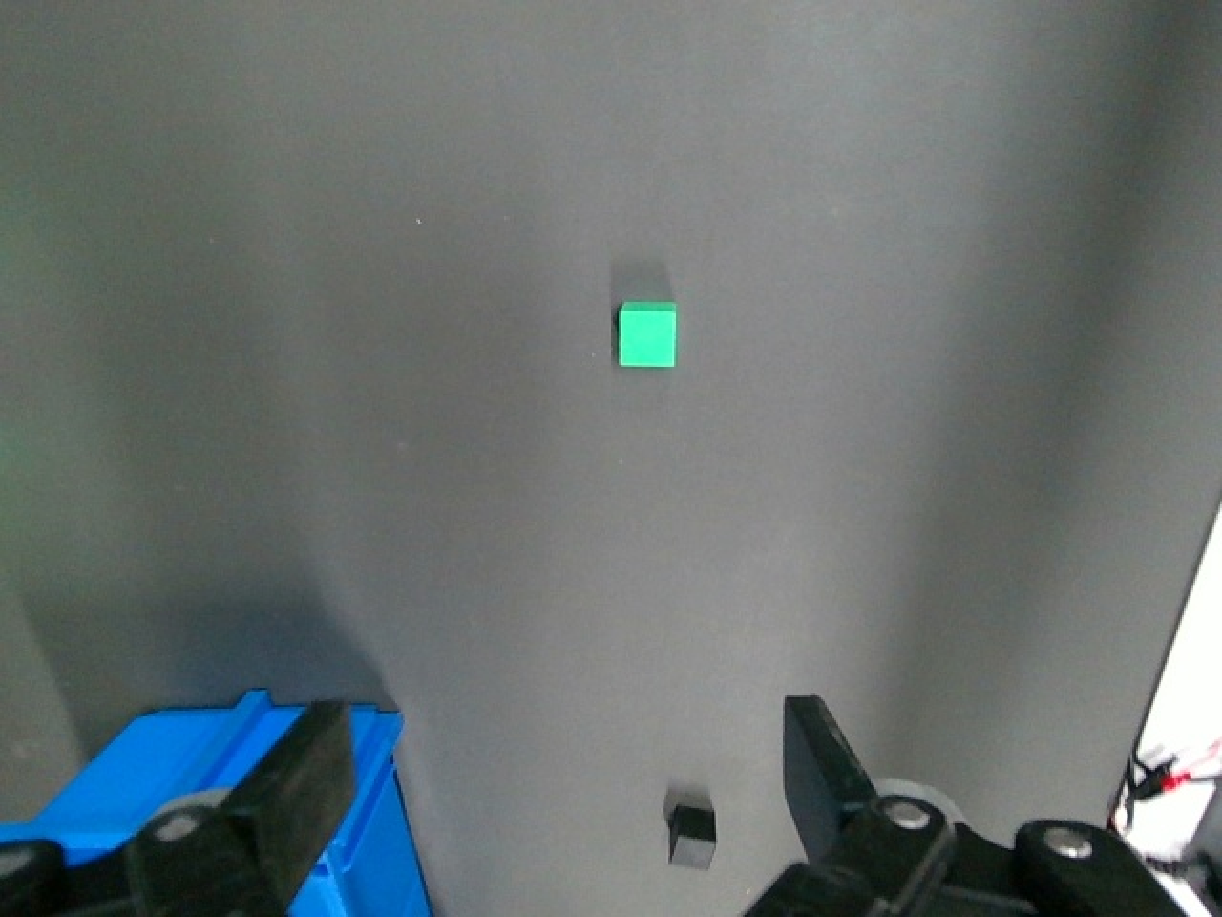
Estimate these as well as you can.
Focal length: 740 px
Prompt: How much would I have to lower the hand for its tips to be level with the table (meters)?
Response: 0.365 m

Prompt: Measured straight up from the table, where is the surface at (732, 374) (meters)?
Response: 0.000 m

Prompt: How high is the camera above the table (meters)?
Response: 0.491 m

